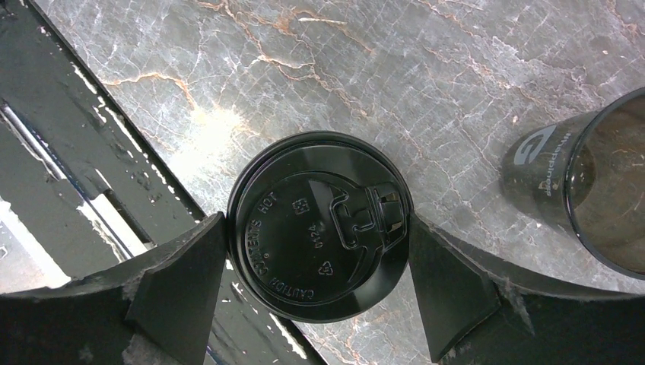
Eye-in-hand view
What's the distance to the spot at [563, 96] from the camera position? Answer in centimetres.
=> About 23.3 centimetres.
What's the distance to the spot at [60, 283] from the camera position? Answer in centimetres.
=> About 26.3 centimetres.
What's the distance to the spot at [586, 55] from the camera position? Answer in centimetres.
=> About 23.0 centimetres.
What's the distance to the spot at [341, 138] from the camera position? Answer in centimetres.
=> About 14.8 centimetres.
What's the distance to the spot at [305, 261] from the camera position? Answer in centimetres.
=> About 14.5 centimetres.
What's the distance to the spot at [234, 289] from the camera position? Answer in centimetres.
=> About 25.9 centimetres.
